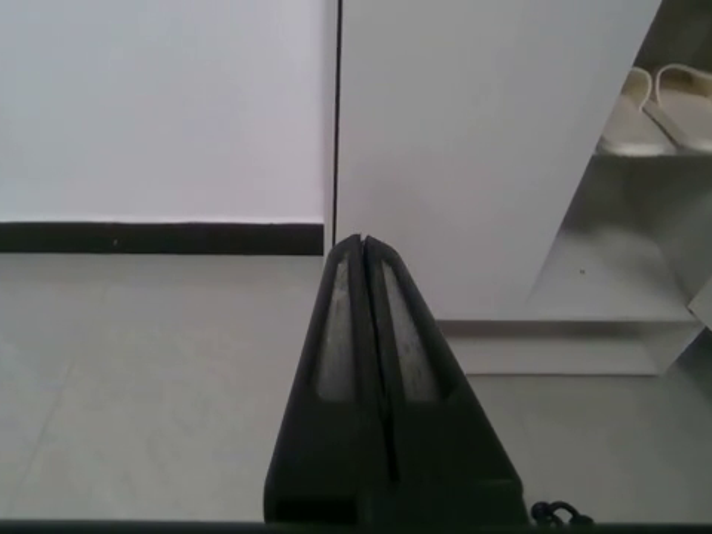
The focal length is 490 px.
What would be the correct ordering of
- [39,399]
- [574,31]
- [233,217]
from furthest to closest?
1. [233,217]
2. [39,399]
3. [574,31]

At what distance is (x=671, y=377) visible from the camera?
66.1 centimetres

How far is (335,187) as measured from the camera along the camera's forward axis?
16.13 inches

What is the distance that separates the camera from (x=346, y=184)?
1.333ft

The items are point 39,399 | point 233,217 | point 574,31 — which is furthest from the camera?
point 233,217

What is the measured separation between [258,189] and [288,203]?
0.05 metres

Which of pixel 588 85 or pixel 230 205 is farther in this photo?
pixel 230 205

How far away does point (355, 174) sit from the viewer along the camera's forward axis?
0.40 m

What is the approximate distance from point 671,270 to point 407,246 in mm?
361

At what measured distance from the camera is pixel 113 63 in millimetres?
552

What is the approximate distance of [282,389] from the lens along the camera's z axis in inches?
23.54

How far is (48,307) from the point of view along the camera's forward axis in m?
0.66

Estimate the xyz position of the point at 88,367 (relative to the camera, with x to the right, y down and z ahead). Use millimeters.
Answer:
(-346, 129, 599)

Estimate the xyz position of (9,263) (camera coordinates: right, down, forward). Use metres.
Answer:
(-0.532, -0.006, 0.705)

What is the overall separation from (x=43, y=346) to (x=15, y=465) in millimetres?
158

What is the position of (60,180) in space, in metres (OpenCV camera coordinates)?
(-0.412, -0.121, 0.646)

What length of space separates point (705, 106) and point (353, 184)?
1.245 ft

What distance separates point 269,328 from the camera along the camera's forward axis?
2.152 ft

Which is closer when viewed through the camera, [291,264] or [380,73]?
[380,73]

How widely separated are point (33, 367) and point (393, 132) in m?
0.55

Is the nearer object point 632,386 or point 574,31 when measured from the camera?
point 574,31

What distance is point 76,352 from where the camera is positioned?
61.3 cm

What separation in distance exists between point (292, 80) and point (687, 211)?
0.48 metres
